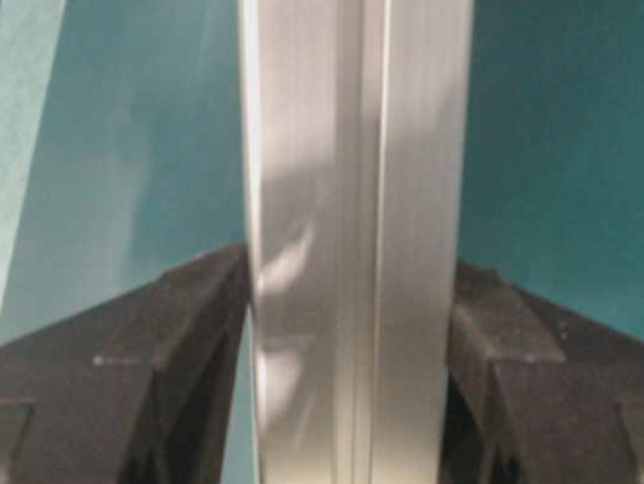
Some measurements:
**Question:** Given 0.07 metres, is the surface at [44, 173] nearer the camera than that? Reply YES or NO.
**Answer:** NO

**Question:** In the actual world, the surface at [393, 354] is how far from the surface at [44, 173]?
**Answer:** 0.083 metres

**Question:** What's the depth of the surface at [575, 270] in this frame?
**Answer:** 0.178 metres

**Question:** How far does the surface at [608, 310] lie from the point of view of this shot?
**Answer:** 0.182 metres

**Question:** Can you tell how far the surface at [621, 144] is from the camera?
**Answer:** 0.168 metres

